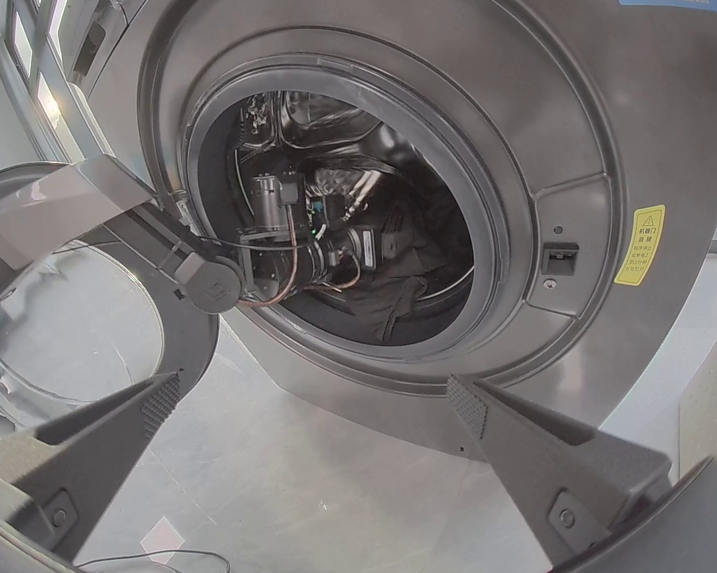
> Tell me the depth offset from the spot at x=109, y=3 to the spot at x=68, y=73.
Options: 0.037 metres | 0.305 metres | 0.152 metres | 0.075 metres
0.075 metres
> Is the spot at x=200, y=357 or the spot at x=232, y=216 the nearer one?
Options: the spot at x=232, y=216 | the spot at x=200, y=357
the spot at x=232, y=216
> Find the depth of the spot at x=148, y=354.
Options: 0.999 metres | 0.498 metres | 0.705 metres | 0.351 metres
0.351 metres
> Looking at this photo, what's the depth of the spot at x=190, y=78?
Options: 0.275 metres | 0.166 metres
0.166 metres
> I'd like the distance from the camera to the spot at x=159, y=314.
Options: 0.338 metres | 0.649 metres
0.338 metres
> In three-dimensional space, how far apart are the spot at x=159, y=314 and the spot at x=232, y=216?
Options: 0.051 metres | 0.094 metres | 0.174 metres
0.174 metres
